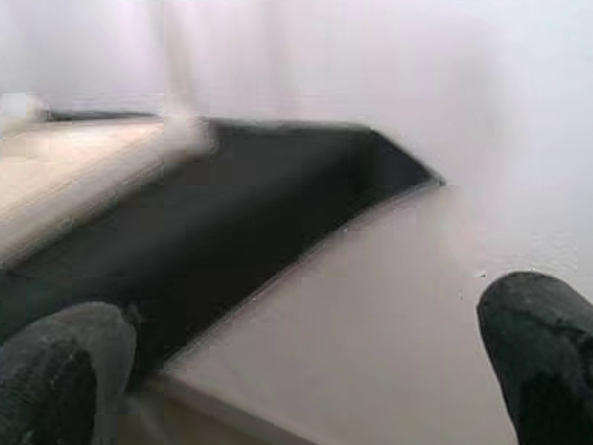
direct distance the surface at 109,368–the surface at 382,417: 83.8 cm
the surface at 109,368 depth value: 8.3 cm
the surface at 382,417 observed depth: 86.2 cm
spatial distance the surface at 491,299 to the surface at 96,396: 6.2 cm
